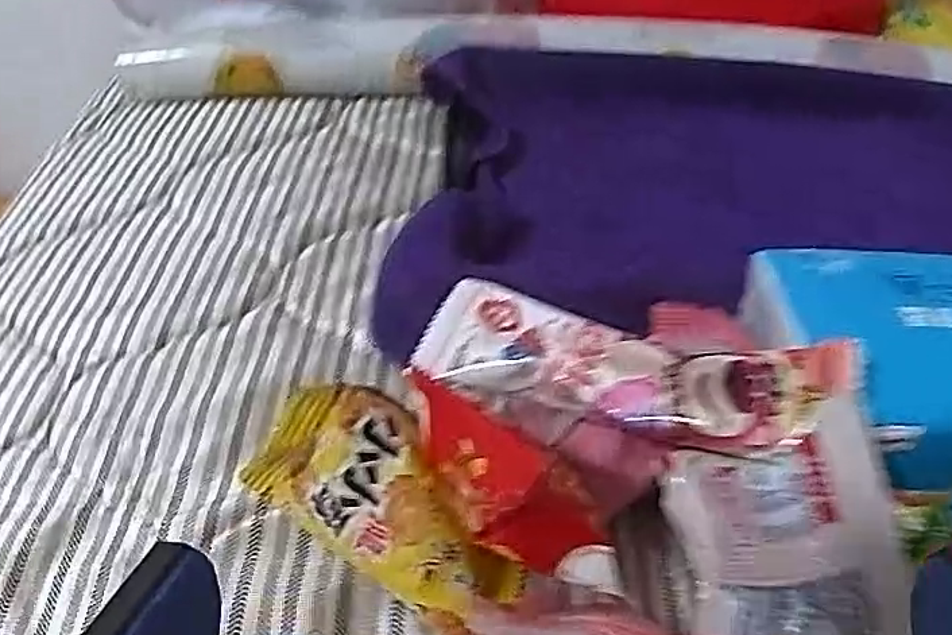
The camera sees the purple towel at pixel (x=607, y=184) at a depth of forty centimetres.
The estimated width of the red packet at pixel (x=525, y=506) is three centimetres.
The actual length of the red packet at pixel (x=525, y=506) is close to five centimetres.
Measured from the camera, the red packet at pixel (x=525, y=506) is twenty centimetres away.
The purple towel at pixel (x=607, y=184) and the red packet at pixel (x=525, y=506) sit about twenty-three centimetres from each other.
